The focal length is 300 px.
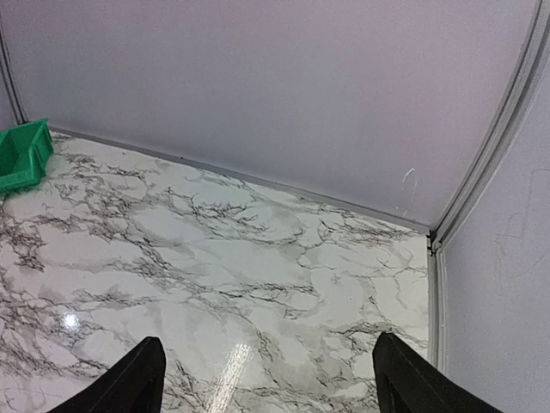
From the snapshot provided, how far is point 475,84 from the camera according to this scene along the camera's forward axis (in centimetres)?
32.9

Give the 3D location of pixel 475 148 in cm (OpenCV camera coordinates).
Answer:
(33.1, -8.9, 38.7)

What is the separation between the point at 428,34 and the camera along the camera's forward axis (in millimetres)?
314

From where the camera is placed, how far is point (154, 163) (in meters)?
0.56

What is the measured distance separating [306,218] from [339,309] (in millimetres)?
166

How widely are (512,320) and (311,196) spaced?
378mm

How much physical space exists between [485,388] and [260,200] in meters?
0.44

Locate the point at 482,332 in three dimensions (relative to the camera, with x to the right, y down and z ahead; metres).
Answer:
(0.272, 0.163, 0.283)

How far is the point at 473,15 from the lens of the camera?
0.27 meters

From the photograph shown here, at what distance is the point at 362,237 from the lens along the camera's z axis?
46.2 centimetres

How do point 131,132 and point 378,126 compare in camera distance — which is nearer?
point 378,126

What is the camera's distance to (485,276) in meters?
0.33

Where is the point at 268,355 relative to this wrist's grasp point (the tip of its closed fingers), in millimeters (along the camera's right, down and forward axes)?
(0, 123, 220)

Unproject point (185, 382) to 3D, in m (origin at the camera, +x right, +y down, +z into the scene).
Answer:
(-0.092, 0.197, 0.280)

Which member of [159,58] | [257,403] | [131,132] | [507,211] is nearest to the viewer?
[257,403]

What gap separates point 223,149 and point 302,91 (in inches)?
7.67

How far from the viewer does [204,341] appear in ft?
1.05

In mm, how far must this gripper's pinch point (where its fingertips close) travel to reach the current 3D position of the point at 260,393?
242

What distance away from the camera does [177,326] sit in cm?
32.9

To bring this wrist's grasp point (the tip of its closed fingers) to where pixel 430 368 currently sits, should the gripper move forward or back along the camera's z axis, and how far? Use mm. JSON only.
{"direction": "back", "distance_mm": 28}

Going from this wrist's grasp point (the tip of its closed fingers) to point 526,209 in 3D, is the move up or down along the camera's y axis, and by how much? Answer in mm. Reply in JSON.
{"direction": "up", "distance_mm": 45}

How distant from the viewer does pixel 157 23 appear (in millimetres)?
421

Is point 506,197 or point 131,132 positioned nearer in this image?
point 506,197

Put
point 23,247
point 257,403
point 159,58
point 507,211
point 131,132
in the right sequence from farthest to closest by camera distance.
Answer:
point 131,132 > point 159,58 > point 23,247 > point 507,211 > point 257,403

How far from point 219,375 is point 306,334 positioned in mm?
116

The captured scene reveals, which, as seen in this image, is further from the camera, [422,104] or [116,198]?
[116,198]

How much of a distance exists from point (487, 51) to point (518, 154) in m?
0.15
